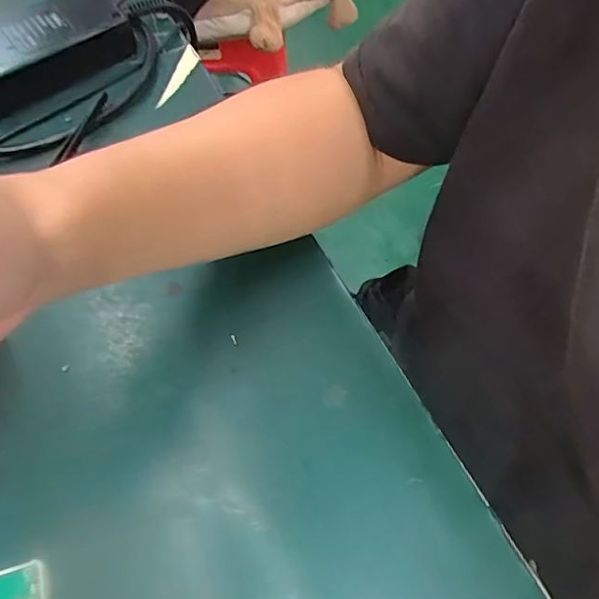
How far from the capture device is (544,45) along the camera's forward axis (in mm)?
222

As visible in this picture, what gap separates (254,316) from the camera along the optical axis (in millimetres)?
310

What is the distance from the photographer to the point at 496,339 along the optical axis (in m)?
0.318

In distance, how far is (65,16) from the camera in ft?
1.185

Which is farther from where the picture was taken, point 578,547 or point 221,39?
point 221,39

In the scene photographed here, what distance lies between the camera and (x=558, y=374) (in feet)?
0.951

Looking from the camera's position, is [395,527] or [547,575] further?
[547,575]

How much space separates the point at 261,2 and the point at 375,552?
2.437ft

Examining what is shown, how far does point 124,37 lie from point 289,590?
0.379 m

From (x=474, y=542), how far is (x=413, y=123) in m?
0.223

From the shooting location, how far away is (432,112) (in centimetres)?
27.8

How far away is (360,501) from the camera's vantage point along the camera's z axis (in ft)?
0.919

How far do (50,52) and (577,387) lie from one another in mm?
392

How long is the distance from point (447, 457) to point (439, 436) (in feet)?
0.037

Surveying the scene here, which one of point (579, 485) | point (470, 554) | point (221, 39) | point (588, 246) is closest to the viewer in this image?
point (588, 246)

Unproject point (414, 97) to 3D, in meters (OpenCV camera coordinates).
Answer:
(0.061, -0.108, 0.279)

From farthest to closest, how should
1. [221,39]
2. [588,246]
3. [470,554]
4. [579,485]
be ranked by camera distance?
1. [221,39]
2. [579,485]
3. [470,554]
4. [588,246]

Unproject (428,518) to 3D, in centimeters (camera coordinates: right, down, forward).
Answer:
(6.8, 11.5, 27.6)

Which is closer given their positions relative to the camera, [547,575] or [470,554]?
[470,554]

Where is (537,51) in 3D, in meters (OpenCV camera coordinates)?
(0.102, -0.106, 0.225)

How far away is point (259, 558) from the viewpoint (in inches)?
10.50

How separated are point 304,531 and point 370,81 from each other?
24.7 centimetres

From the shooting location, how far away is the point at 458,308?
0.324 metres
